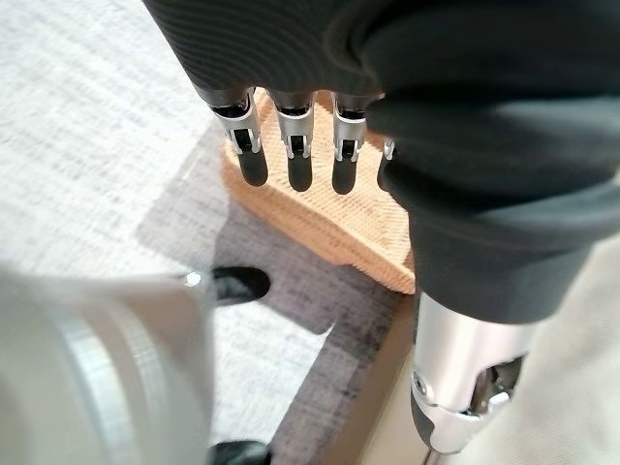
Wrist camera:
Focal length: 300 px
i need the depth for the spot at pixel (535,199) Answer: The camera is 5.3 centimetres from the spot at pixel (535,199).
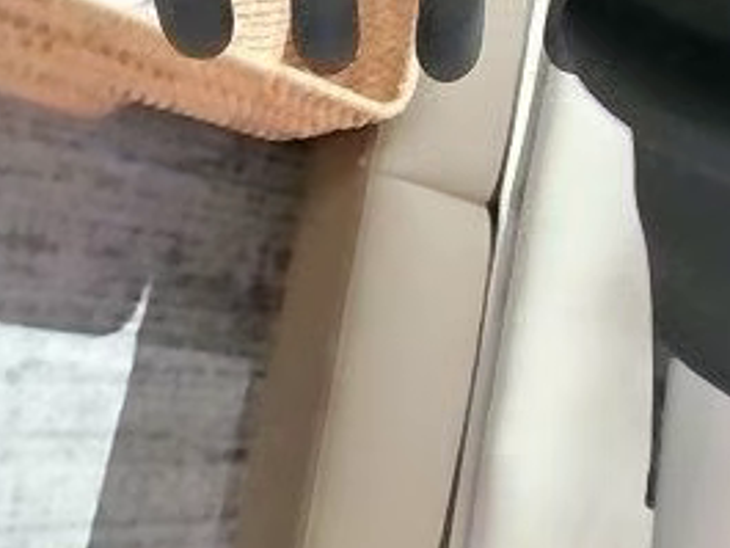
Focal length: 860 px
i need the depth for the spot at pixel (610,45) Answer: The camera is 6.9 centimetres from the spot at pixel (610,45).
